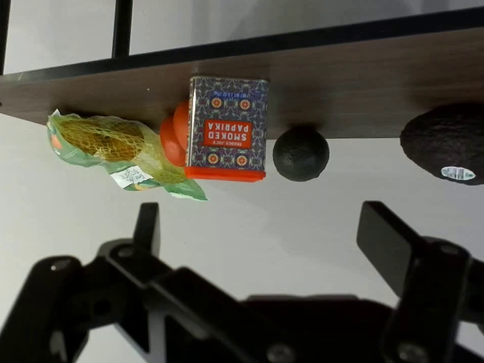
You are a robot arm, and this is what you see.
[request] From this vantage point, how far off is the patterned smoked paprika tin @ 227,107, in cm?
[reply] roughly 28.8 cm
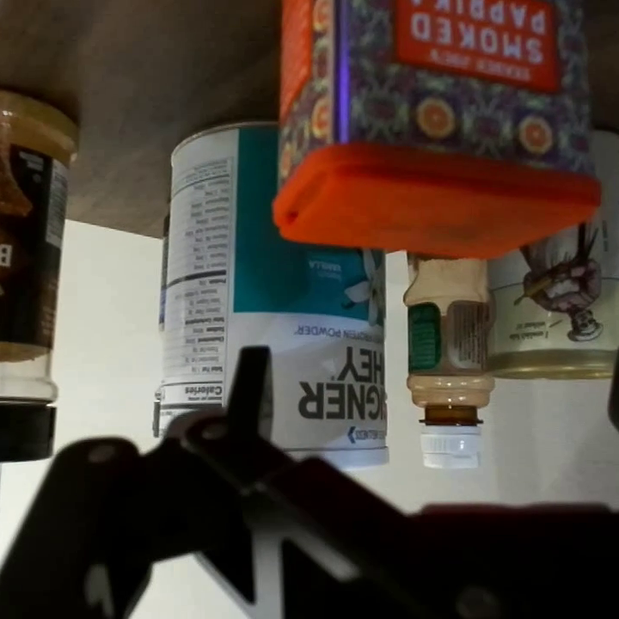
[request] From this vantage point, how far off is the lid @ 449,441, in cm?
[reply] roughly 30.2 cm
